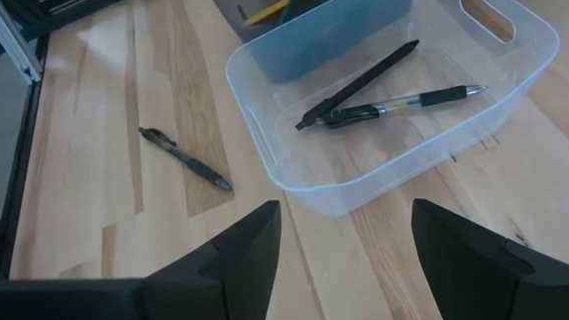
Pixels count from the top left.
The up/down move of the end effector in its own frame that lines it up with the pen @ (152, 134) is 4.0 cm down.
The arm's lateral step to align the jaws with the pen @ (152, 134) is 18.0 cm to the left.
